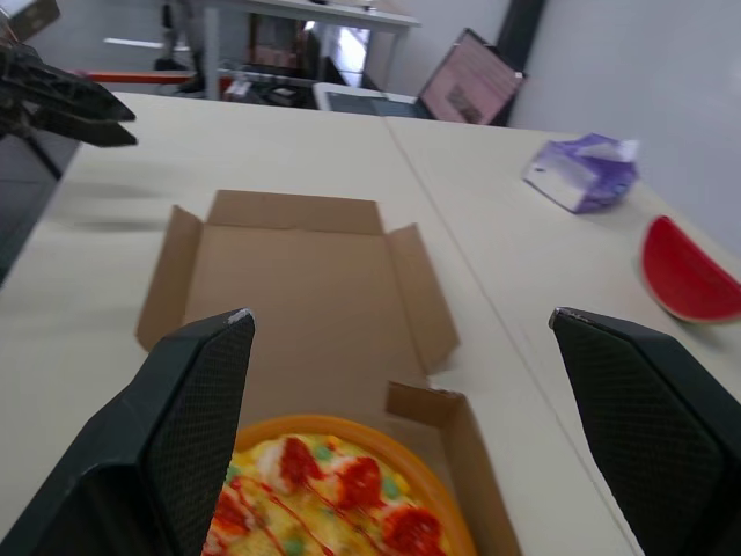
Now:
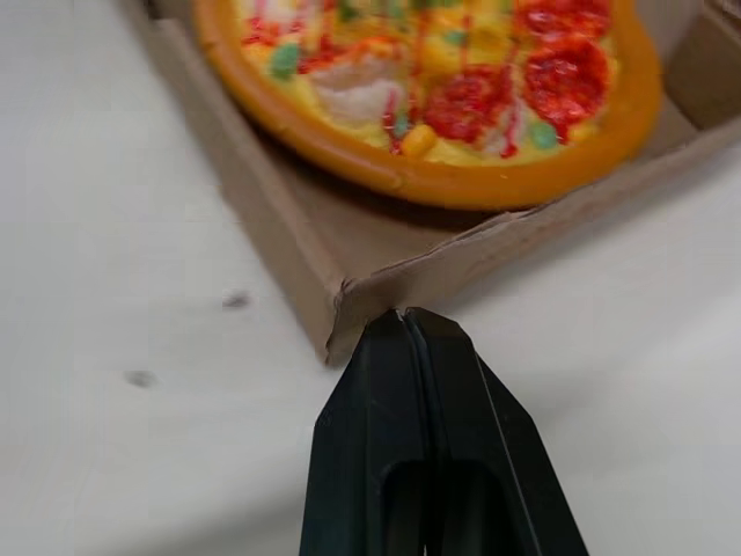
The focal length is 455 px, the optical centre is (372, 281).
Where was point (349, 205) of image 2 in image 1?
out of view
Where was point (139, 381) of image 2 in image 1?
out of view
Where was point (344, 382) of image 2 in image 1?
on the gripper
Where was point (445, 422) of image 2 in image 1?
on the gripper
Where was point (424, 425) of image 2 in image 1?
on the gripper
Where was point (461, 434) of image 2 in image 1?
on the gripper
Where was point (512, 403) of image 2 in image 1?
on the gripper
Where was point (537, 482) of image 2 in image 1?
on the gripper
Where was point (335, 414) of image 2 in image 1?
on the gripper
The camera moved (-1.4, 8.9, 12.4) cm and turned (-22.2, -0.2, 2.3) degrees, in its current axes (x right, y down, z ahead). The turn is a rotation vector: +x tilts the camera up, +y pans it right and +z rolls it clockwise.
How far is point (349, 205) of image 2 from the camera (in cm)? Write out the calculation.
In image 1: out of view, so can't triangulate
Depth by eye ≈ 14.4 cm
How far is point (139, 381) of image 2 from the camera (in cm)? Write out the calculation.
In image 1: out of view, so can't triangulate
Depth by eye ≈ 11.8 cm
